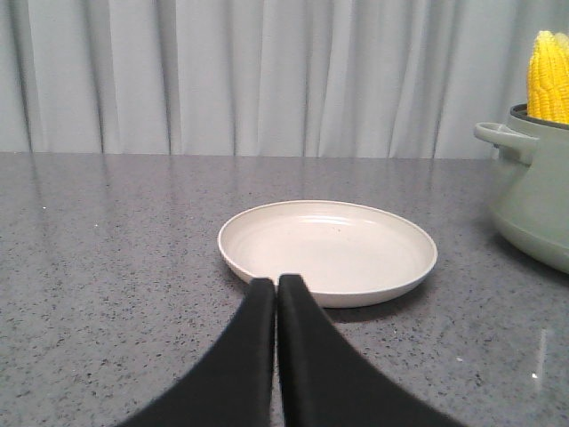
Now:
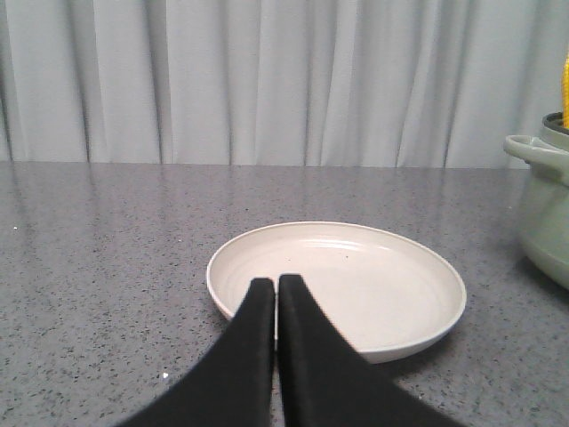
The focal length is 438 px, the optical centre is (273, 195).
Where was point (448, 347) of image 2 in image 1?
[421, 297]
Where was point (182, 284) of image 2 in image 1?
[196, 251]
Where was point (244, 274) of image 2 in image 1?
[250, 243]
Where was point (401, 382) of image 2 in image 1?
[380, 321]
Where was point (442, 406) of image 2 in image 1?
[412, 338]
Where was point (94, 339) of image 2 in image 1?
[125, 291]
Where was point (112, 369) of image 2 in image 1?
[142, 312]
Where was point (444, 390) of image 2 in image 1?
[415, 327]
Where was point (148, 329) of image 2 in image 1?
[169, 284]
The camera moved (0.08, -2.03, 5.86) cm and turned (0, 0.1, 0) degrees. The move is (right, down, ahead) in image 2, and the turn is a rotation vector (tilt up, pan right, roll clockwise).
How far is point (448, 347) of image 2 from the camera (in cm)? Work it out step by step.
Same point in image 1: (421, 297)
Lens distortion: small
Without the rotation = (421, 297) rotated by (0, -0.1, 0) degrees = (420, 297)
Parallax in y = 297 - 347 = -50 px
Pixels from centre = 297 - 195 = 102 px
Depth = (focal length * move down - pixels from centre * move ahead) / parallax = (438 * (-2.03) - 102 * 5.86) / (-50) = (-889.14 - 597.72) / (-50) = -1486.86 / (-50) = 29.7 cm
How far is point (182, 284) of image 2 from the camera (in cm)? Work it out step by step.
Same point in image 1: (196, 251)
Lens distortion: small
Without the rotation = (196, 251) rotated by (0, -0.1, 0) degrees = (195, 251)
Parallax in y = 251 - 284 = -33 px
Pixels from centre = 251 - 195 = 56 px
Depth = (focal length * move down - pixels from centre * move ahead) / parallax = (438 * (-2.03) - 56 * 5.86) / (-33) = (-889.14 - 328.16) / (-33) = -1217.3 / (-33) = 36.9 cm
